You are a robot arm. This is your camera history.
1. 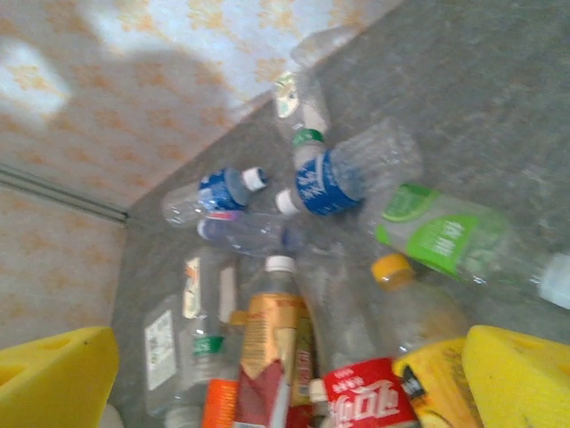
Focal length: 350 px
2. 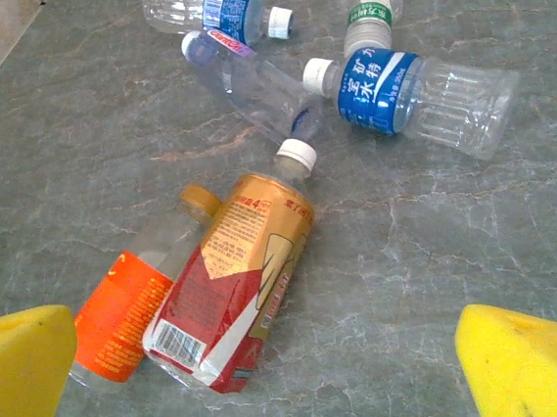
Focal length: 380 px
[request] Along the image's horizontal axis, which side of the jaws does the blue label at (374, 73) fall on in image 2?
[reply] Right.
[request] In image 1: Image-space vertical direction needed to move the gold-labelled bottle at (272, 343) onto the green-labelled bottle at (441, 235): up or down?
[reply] Up.
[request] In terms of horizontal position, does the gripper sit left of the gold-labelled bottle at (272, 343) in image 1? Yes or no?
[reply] No.
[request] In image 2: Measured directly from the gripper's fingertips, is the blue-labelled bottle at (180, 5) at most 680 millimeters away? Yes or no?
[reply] Yes.
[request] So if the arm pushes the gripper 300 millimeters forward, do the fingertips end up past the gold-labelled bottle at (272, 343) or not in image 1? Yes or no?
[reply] Yes.
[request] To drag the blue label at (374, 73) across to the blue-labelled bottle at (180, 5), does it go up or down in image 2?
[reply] Up.
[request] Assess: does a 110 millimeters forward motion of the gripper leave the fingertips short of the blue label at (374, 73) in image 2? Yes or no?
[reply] Yes.
